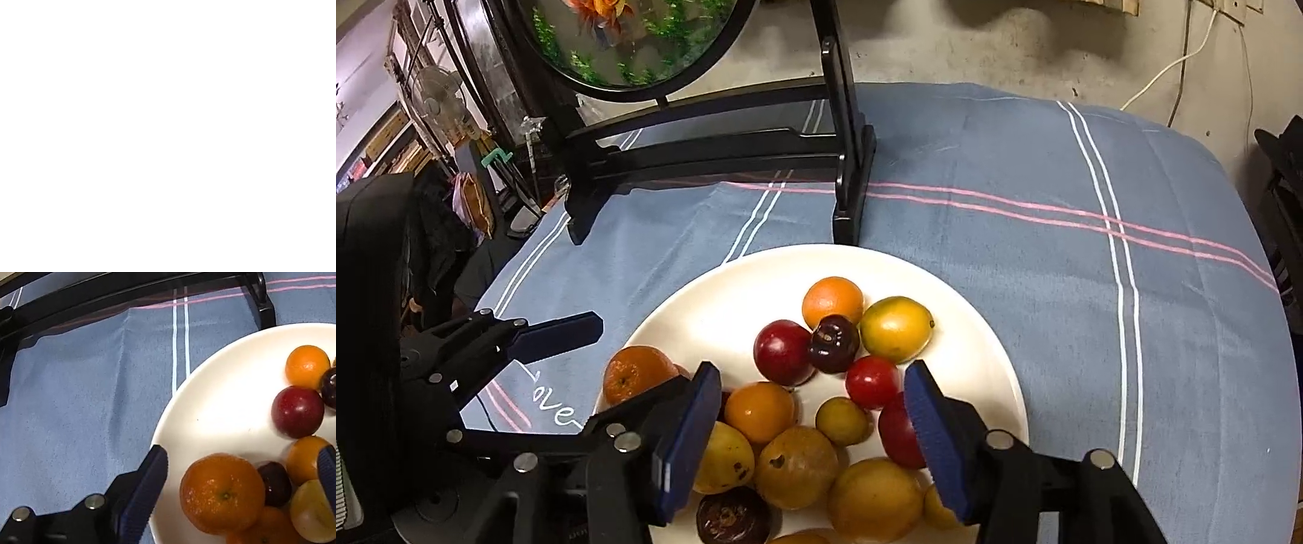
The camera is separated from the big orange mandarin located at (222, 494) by 12.4 cm.
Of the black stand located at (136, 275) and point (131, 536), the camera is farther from the black stand located at (136, 275).
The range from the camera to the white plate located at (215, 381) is 21.0 cm.
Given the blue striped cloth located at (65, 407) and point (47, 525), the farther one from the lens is the blue striped cloth located at (65, 407).
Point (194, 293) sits 30.3 cm from the camera.
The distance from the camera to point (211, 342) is 26.1 cm.
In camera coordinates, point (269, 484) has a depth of 15.5 cm.
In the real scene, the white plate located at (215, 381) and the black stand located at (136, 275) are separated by 15.3 cm, point to point.
